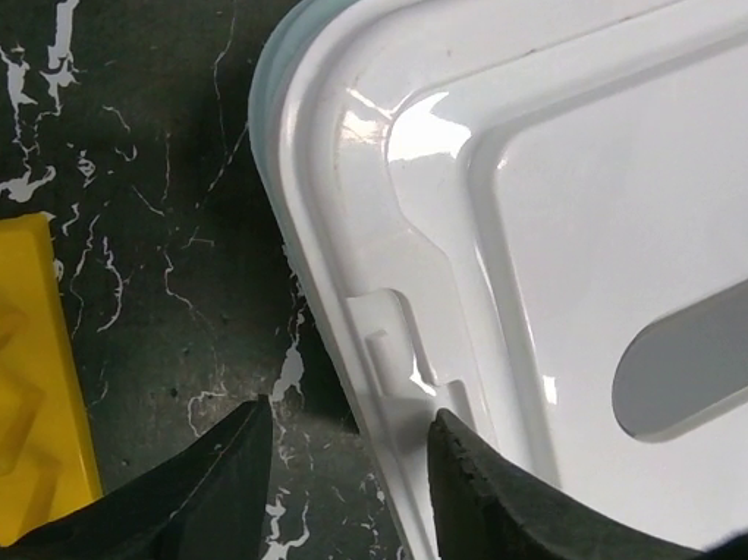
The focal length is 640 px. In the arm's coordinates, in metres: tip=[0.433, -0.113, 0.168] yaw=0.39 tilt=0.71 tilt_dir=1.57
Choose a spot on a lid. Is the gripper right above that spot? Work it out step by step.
Lid: at (628, 188)
Where the gripper would land: (248, 308)
Offset right in the image ≈ 0.067 m
Offset up in the image ≈ 0.052 m
Image right, in the arm's axes = (cos(yaw), sin(yaw)) = (cos(0.39), sin(0.39)) = (0.925, 0.380)
Image up, in the arm's axes = (-sin(yaw), cos(yaw)) = (-0.380, 0.925)
Move = offset right * image right + offset up * image up = 0.067 * (0.925, 0.380) + 0.052 * (-0.380, 0.925) = (0.042, 0.074) m
Goal = tip + move = (0.433, -0.113) + (0.042, 0.074) = (0.475, -0.039) m
Distance to move = sqrt(0.042^2 + 0.074^2) = 0.085 m
Lined up (within 0.02 m)? 0.085 >= 0.02, so no
